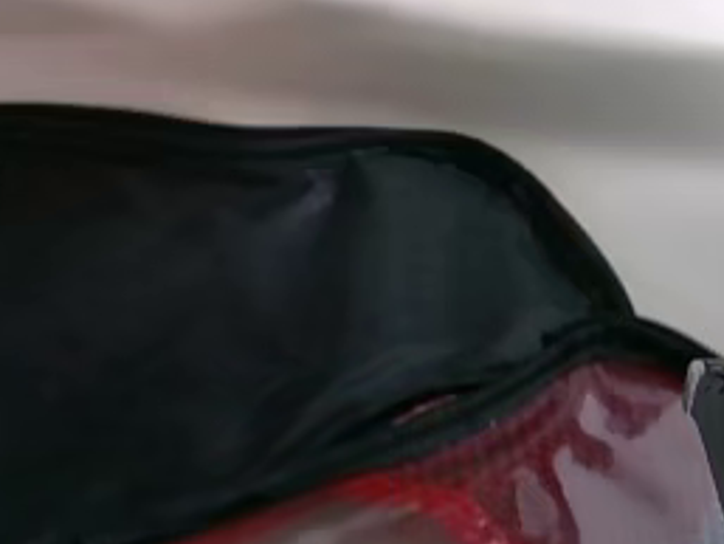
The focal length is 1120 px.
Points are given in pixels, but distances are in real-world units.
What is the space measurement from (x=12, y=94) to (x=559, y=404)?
210 mm

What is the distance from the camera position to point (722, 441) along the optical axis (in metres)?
0.100

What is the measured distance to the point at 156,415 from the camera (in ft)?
0.892

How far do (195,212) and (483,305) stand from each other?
0.089 meters

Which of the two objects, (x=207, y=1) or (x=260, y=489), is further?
(x=207, y=1)

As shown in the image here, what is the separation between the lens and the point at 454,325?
1.044 feet

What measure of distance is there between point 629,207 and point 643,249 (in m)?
0.021

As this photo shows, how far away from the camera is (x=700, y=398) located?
4.09 inches

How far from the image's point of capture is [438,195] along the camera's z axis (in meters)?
0.366

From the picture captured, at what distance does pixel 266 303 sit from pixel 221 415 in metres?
0.045

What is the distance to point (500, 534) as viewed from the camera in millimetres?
257

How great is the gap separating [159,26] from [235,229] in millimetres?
125

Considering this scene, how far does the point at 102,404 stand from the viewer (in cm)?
27.1

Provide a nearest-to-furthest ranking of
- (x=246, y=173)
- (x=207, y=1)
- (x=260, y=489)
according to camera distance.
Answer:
(x=260, y=489)
(x=246, y=173)
(x=207, y=1)

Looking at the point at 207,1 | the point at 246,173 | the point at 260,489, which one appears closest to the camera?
the point at 260,489

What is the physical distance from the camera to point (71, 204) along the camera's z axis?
32.7 centimetres

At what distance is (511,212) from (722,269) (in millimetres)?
70

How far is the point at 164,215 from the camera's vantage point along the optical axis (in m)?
0.330

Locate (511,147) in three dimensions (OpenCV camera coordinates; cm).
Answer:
(5.1, -4.3, 40.1)

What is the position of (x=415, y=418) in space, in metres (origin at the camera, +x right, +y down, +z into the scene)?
(0.012, 0.037, 0.278)

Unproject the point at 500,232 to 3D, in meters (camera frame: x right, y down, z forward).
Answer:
(0.042, -0.012, 0.359)

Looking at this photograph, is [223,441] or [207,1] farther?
[207,1]
